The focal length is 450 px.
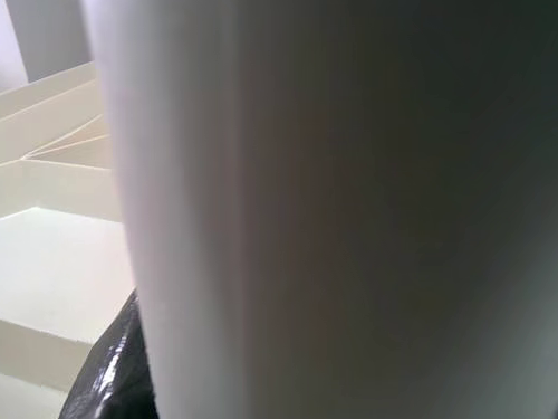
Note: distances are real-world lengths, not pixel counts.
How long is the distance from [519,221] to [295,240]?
3.1 centimetres

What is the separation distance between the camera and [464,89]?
0.055 meters

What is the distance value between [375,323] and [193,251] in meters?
0.029

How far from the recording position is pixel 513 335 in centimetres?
7.1

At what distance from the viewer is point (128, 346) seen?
0.242 ft

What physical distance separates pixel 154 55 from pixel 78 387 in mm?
52

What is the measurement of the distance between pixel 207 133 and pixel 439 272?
3.7 centimetres

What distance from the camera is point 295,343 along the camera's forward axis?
0.068 m

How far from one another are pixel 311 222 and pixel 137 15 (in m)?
0.037

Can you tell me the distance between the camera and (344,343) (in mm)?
67

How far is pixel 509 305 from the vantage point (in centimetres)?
6.8

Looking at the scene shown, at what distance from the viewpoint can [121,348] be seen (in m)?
0.074

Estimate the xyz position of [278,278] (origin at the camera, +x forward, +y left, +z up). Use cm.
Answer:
(6.4, 0.0, -1.0)

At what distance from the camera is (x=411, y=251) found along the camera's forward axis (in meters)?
0.062

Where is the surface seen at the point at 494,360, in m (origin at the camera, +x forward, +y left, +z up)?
(0.072, -0.034, -0.024)

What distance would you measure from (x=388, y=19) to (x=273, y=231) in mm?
30

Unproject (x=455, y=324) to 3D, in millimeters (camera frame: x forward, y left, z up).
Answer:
(67, -26, -17)

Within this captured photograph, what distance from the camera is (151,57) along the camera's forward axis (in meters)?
0.061
